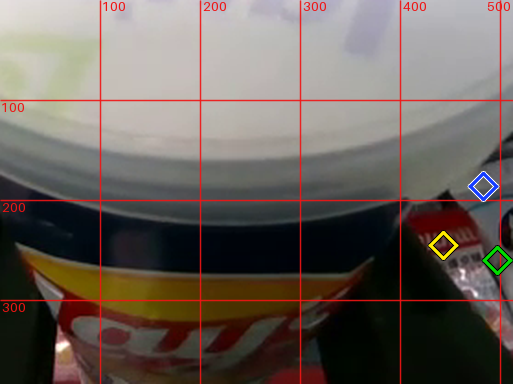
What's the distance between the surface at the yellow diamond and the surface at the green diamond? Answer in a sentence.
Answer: As the crow flies, the surface at the yellow diamond to the surface at the green diamond is 6.4cm.
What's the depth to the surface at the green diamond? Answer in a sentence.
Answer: The estimated depth of the surface at the green diamond from the camera is 78.5cm.
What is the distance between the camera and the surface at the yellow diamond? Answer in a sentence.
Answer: The surface at the yellow diamond has a depth from the camera of 77.5cm.
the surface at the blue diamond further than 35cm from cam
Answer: Yes
